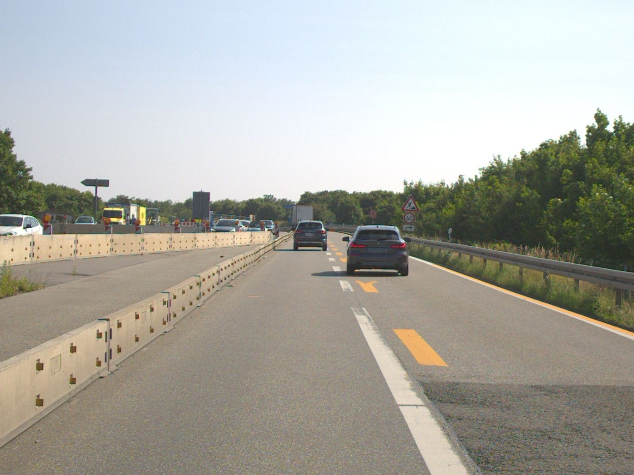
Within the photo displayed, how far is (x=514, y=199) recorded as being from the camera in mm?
73565

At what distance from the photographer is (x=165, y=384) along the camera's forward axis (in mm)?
13378

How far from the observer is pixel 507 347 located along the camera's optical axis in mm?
18258

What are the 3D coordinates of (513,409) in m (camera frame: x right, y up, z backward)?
(1.63, -1.42, -12.09)

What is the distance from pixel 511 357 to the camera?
1686cm

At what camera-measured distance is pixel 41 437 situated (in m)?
10.1

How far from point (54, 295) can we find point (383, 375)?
15.0 metres

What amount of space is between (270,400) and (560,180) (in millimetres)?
53898

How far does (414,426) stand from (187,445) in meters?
1.92

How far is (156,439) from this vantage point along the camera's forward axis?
10014 mm

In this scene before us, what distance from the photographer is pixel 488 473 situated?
351 inches

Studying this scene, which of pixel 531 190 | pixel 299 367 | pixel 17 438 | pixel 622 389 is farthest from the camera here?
pixel 531 190

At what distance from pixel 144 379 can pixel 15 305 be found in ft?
38.1

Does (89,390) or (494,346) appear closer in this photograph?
(89,390)

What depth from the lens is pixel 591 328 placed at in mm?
21808

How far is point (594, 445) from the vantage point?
404 inches

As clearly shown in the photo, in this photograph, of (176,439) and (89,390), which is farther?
(89,390)

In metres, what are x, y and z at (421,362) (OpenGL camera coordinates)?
(1.14, -1.35, -15.94)

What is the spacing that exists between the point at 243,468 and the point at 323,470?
1.59ft

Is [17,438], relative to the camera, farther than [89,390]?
No

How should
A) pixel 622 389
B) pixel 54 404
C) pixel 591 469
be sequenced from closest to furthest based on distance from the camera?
pixel 591 469 → pixel 54 404 → pixel 622 389

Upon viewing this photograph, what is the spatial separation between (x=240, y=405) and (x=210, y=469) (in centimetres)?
308

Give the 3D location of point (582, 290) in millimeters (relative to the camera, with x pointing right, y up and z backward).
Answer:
(5257, -1040, -28940)
